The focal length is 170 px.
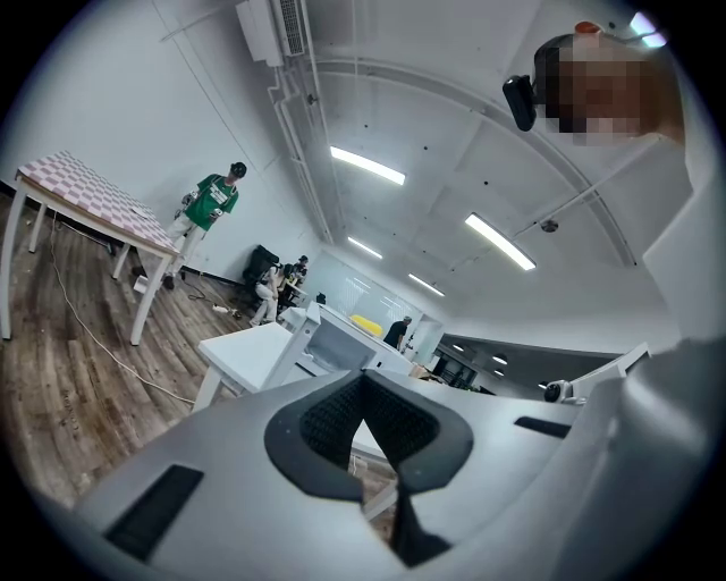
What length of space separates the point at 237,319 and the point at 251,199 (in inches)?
88.66

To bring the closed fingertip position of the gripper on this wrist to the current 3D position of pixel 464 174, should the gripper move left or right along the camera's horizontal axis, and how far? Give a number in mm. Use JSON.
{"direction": "right", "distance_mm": 1649}

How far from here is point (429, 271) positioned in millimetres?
5636

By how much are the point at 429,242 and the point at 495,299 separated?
2.385 meters

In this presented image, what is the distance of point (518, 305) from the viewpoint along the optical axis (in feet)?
9.914

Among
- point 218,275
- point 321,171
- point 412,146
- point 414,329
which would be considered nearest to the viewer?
point 412,146

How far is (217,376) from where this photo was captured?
36.4cm

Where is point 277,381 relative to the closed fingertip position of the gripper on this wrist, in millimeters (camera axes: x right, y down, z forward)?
(-163, 118, 171)

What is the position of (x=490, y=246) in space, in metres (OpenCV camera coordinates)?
(2.831, -0.942, 3.165)

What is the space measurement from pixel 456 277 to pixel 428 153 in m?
4.001

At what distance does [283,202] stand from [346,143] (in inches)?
75.65

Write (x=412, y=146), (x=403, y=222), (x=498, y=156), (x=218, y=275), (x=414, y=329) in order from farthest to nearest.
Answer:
(x=414, y=329)
(x=403, y=222)
(x=218, y=275)
(x=412, y=146)
(x=498, y=156)

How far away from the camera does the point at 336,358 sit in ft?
2.690

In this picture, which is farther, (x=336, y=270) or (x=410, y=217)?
(x=336, y=270)

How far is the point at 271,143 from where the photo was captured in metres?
2.336

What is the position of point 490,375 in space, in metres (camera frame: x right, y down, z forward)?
(4.697, 3.078, 4.967)

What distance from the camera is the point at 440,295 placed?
216.49 inches

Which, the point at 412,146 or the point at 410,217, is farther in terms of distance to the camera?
the point at 410,217

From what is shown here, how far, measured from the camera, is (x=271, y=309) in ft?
8.075

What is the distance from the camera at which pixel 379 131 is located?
2.269 m

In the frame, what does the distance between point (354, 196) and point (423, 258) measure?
289.0 centimetres

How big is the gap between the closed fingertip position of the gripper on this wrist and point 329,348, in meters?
0.785

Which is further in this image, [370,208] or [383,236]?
[383,236]

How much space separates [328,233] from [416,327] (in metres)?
4.174

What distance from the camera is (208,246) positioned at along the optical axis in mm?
2409

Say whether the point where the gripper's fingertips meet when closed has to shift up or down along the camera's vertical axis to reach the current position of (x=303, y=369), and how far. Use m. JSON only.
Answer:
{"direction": "down", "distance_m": 0.260}

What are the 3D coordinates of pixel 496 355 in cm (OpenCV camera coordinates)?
(445.3, 216.2, 458.1)
